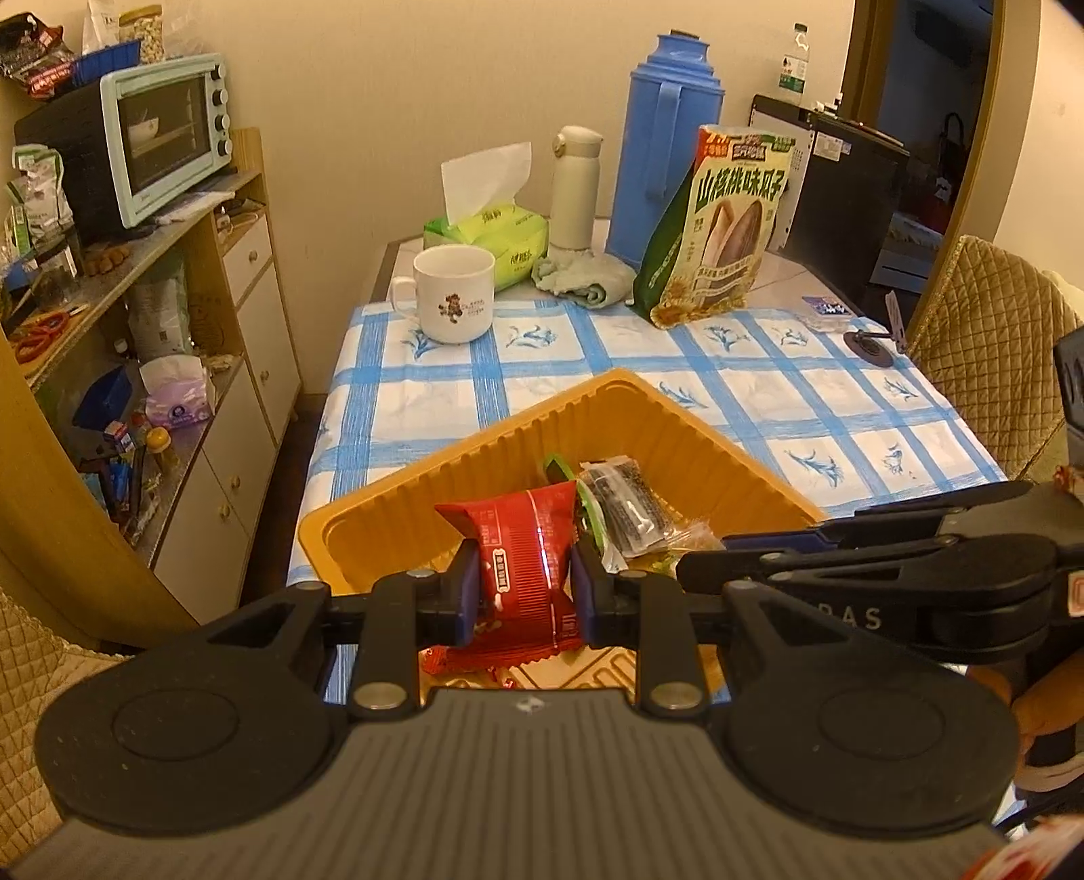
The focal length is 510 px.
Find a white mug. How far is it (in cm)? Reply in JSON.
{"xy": [468, 294], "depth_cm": 47.9}
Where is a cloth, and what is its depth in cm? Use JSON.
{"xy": [593, 279], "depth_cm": 57.7}
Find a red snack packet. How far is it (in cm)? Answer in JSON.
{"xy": [525, 533], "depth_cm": 14.9}
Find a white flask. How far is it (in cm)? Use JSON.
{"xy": [577, 147], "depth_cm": 63.2}
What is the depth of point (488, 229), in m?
0.577
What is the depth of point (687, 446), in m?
0.360
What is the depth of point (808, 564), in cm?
13.6
